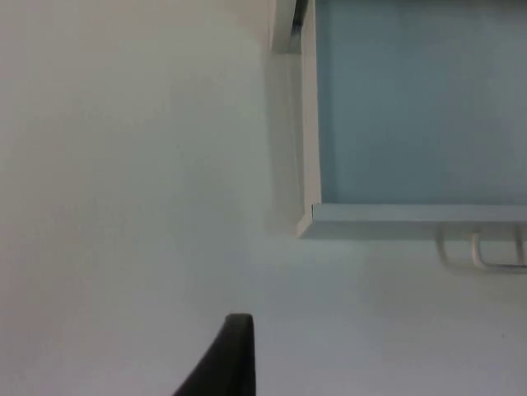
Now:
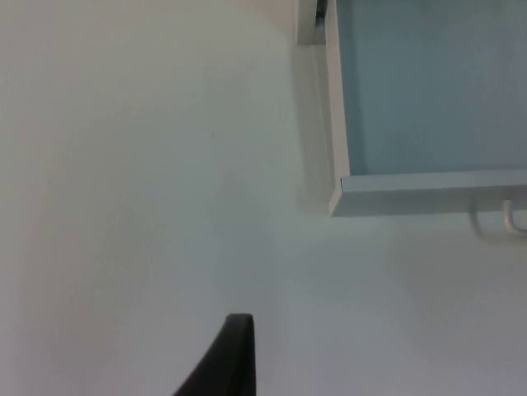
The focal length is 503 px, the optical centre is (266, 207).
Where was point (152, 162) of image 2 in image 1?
[111, 169]
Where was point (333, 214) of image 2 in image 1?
[301, 237]
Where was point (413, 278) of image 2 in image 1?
[378, 306]
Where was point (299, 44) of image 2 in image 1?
[273, 51]
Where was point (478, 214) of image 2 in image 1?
[445, 242]
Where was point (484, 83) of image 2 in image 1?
[458, 107]
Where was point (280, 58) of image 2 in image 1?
[253, 65]
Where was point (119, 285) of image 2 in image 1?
[68, 302]
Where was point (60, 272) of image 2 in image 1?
[3, 286]
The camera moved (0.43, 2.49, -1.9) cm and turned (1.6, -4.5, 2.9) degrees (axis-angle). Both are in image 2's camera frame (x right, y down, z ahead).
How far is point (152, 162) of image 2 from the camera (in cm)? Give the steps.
Match in image 1: (111, 169)
Lens distortion: small
Without the rotation = (111, 169) rotated by (-1.6, 4.5, -2.9) degrees = (152, 190)
Disparity in y = 190 - 162 = 28 px
Pixels from centre = 190 - 207 = -17 px
Depth = (focal length · move down - pixels from centre · move ahead) / disparity = (503 · 2.49 - (-17) · (-1.9)) / 28 = (1252.47 - 32.3) / 28 = 1220.17 / 28 = 43.6 cm
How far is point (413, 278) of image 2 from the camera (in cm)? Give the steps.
Match in image 1: (378, 306)
Lens distortion: small
Without the rotation = (378, 306) rotated by (-1.6, 4.5, -2.9) degrees = (426, 316)
Disparity in y = 316 - 278 = 38 px
Pixels from centre = 316 - 207 = 109 px
Depth = (focal length · move down - pixels from centre · move ahead) / disparity = (503 · 2.49 - 109 · (-1.9)) / 38 = (1252.47 - (-207.1)) / 38 = 1459.57 / 38 = 38.4 cm
